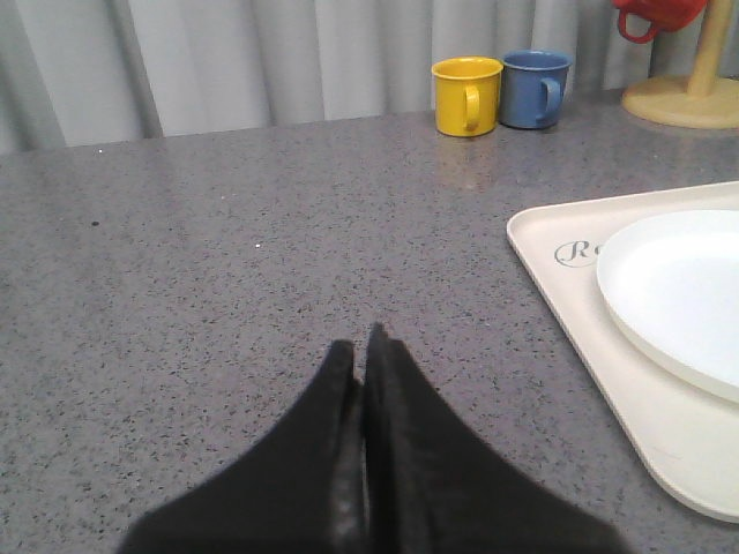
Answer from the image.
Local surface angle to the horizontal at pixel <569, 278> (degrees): 1
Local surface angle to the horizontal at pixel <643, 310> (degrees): 1
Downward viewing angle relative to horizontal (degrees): 35
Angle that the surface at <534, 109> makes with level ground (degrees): 83
